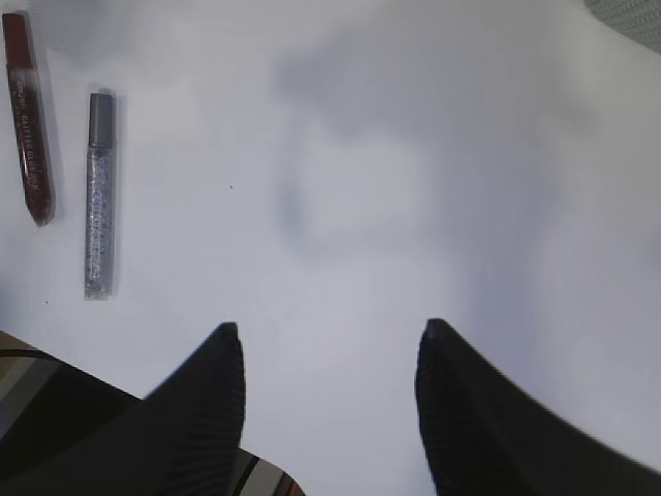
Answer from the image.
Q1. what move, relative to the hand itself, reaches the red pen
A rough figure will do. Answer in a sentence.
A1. Head 182 millimeters to the left, 31 millimeters up and 229 millimeters forward.

